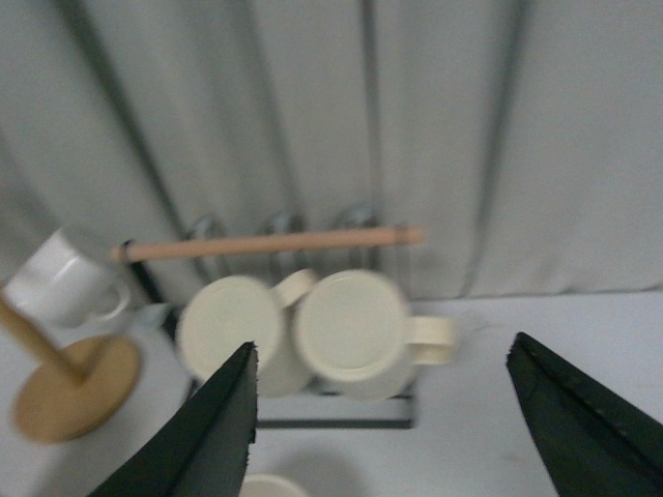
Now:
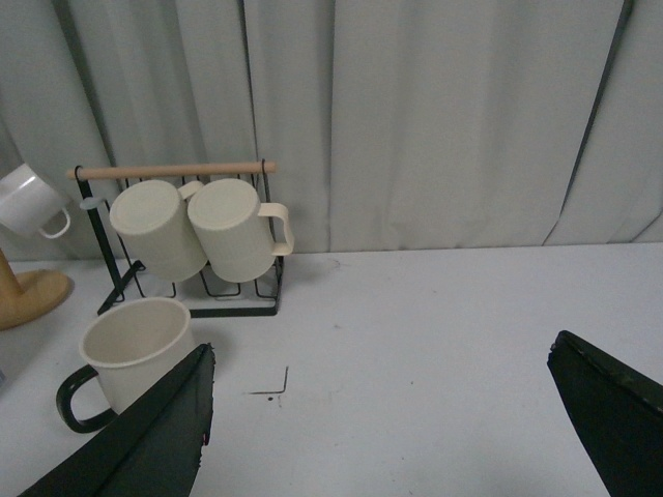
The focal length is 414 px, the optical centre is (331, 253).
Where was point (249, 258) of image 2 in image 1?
[387, 387]
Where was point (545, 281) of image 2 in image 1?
out of view
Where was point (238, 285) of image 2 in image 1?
hidden
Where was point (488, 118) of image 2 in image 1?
out of view
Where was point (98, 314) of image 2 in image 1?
hidden
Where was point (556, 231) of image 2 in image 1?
out of view
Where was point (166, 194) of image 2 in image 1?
[258, 305]
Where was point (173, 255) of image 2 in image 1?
[274, 386]
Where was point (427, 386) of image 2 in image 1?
out of view
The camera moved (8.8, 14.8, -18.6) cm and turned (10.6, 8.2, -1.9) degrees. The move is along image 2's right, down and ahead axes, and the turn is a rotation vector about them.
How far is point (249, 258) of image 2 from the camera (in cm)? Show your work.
In image 1: (387, 387)
Lens distortion: small
Without the rotation = (387, 387) rotated by (-10.6, -8.2, 1.9) degrees = (323, 478)
Shift in y = 478 - 258 = 220 px
Pixels from centre = 478 - 253 = 225 px
Depth = (focal length * move down - pixels from centre * move ahead) / shift = (414 * 14.8 - 225 * (-18.6)) / 220 = (6127.2 - (-4185)) / 220 = 10312.2 / 220 = 46.9 cm
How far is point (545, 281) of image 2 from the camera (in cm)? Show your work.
In image 1: out of view, so can't triangulate
Estimated depth ~ 58.2 cm
